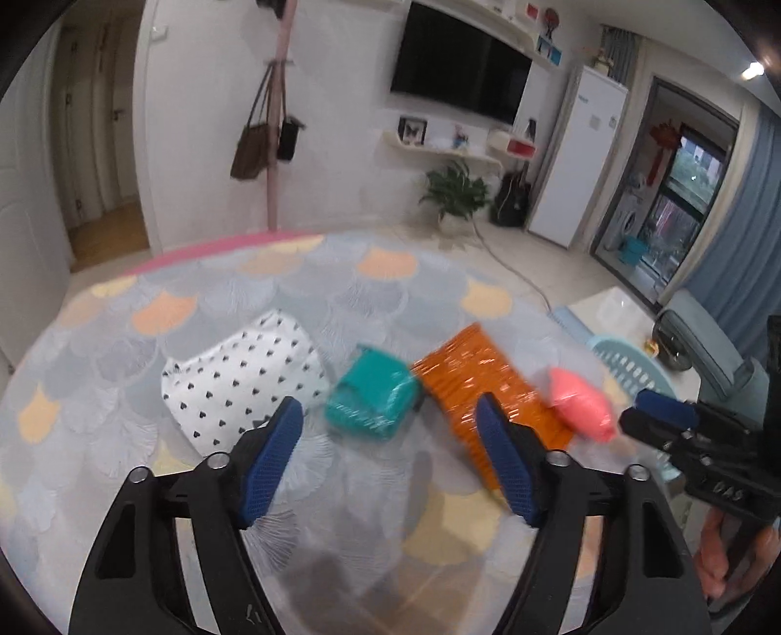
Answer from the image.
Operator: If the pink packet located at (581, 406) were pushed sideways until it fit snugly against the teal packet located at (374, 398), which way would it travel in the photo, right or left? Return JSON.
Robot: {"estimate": "left"}
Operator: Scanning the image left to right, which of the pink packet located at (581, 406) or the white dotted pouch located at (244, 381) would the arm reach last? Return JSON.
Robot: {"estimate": "the pink packet"}
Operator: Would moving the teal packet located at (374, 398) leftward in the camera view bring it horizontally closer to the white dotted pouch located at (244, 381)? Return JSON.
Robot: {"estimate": "yes"}
